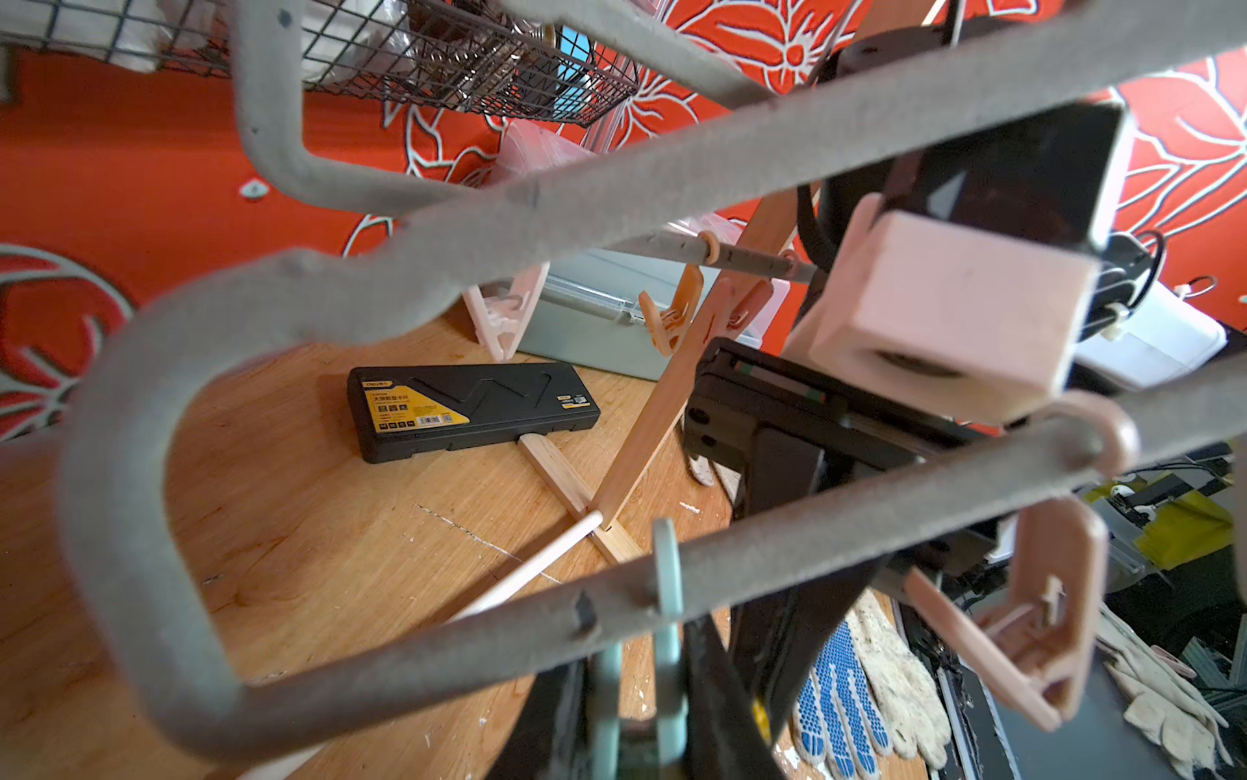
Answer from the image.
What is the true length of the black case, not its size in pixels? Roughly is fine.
Roughly 24 cm

